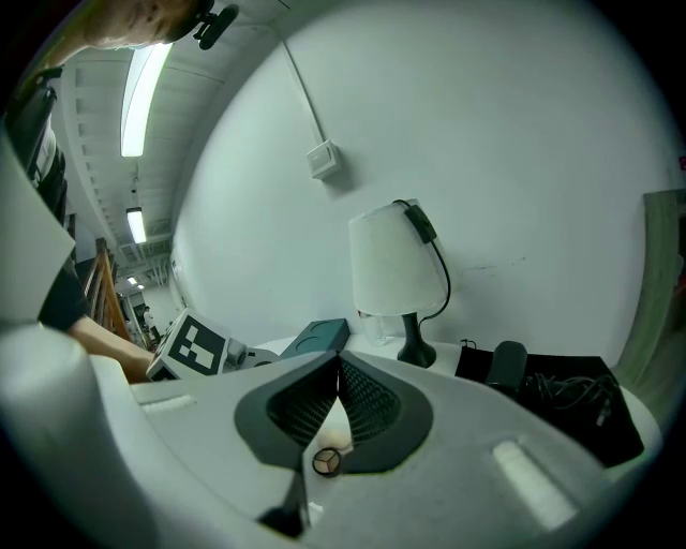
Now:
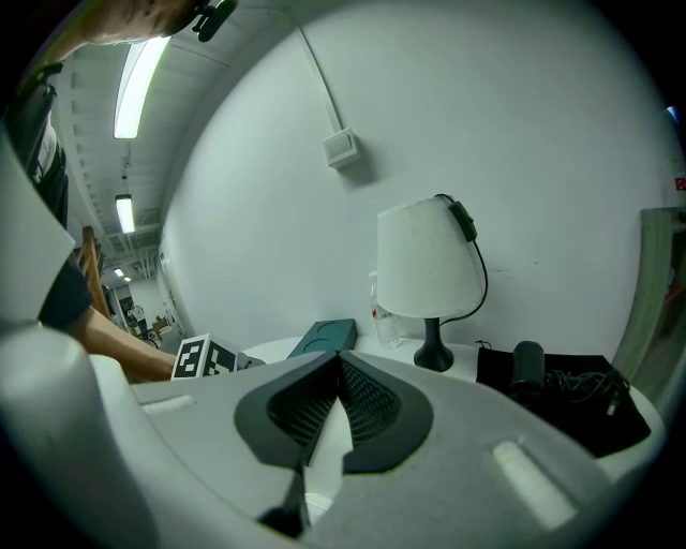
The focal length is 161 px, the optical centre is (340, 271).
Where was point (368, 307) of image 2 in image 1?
[353, 307]
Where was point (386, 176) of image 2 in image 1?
[365, 184]
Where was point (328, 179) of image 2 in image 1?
[313, 189]
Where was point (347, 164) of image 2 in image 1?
[329, 175]
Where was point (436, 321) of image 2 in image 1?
[413, 318]
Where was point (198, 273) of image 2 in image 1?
[207, 280]
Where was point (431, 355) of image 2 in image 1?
[412, 352]
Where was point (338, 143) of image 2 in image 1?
[319, 155]
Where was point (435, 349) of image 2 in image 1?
[416, 346]
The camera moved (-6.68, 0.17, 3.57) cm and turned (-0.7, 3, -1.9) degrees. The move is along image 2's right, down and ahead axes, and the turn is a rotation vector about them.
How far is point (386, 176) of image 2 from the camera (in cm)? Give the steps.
Match in image 1: (365, 184)
Lens distortion: too large to triangulate
Depth ~ 38.5 cm
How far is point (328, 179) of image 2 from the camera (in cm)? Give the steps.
Match in image 1: (313, 189)
Lens distortion: too large to triangulate
Depth ~ 45.6 cm
